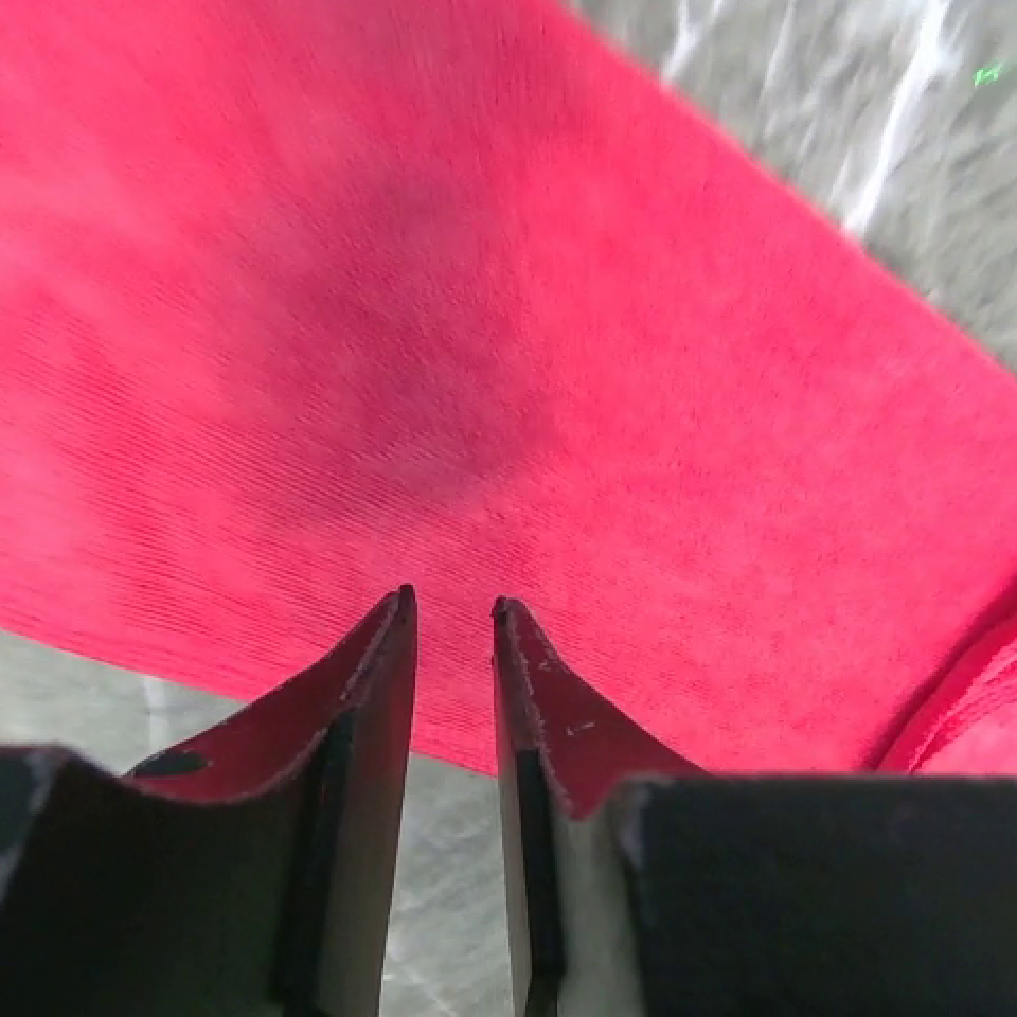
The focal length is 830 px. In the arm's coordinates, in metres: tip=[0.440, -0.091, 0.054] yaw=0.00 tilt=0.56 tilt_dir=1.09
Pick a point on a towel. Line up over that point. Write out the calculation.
Towel: pixel (448, 318)
Spot straight below the gripper: (412, 529)
Offset right in the image ≈ 0.008 m
Offset up in the image ≈ 0.046 m
Image right, in the arm's axes = (cos(yaw), sin(yaw)) = (cos(0.00), sin(0.00)) = (1.000, 0.000)
Image up, in the arm's axes = (-sin(yaw), cos(yaw)) = (0.000, 1.000)
Move = offset right * image right + offset up * image up = 0.008 * (1.000, 0.000) + 0.046 * (0.000, 1.000) = (0.008, 0.046) m
Goal = tip + move = (0.440, -0.091) + (0.008, 0.046) = (0.448, -0.045) m
Length of the move = sqrt(0.008^2 + 0.046^2) = 0.047 m
Already lined up (within 0.02 m)? 0.047 >= 0.02, so no
